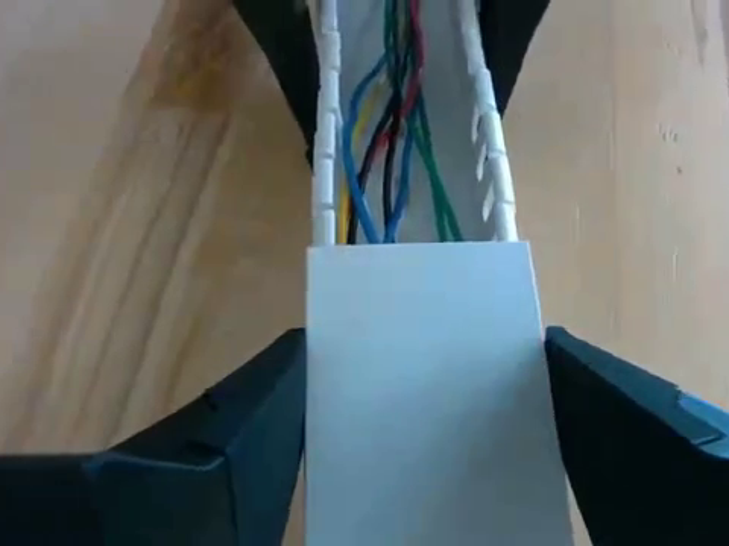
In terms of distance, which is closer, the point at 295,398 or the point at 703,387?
the point at 295,398

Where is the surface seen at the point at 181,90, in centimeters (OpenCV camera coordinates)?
(-6.8, -6.8, 18.6)

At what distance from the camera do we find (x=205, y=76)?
188mm

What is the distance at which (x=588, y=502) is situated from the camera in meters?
0.082

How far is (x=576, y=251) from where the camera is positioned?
0.523ft

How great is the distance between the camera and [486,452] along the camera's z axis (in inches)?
3.53

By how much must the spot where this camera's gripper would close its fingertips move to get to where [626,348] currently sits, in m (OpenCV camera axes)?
(0.065, 0.005, 0.040)

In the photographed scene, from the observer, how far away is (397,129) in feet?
0.484

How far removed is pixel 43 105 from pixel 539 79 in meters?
0.185

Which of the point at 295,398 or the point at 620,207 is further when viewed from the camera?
the point at 620,207

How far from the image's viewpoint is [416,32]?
150 millimetres

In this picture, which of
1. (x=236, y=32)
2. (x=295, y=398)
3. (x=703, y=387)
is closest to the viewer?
(x=295, y=398)

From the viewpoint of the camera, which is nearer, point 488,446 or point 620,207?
point 488,446

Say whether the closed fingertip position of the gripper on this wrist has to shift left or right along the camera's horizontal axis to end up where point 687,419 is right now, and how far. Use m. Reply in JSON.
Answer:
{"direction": "right", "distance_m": 0.027}

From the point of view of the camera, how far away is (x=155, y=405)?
0.148 m

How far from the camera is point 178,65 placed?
0.624 ft

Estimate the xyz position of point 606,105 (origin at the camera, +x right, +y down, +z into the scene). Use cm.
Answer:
(9.1, -6.3, 17.8)

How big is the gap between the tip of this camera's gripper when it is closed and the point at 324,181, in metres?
0.048

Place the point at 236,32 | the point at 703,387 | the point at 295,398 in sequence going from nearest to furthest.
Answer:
the point at 295,398, the point at 703,387, the point at 236,32

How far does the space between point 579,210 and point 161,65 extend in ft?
0.535

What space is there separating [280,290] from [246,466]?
3.81 inches

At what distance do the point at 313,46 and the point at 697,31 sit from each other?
16.1 centimetres

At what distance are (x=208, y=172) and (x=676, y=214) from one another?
163 mm

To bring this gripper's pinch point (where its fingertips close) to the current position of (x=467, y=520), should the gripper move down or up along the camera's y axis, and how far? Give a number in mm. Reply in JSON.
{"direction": "down", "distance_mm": 26}

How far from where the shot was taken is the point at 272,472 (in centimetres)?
7.6

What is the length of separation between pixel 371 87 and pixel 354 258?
71mm

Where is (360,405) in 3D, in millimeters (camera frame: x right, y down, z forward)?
(-1, 25, 93)
